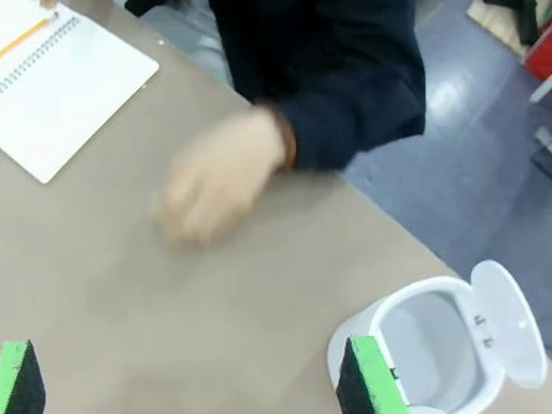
Determine whether point 112,93 is located at a distance greater than 200 cm from the camera. Answer yes or no.
no
How far away from the viewer does point 124,124 sit (cm)?
The distance from the camera to point 124,124 is 62.1 cm.
Can you tell me whether point 359,124 or point 539,280 is closer to the camera?
In the comparison between point 359,124 and point 539,280, the closer to the camera is point 359,124.
Which is the far one, point 47,40 or point 177,388?
Given point 47,40 and point 177,388, the farther one from the lens is point 47,40.
Along the viewing direction, how far away is point 159,226 (cm)?
Seen from the camera, point 159,226 lies at a depth of 58.4 cm.
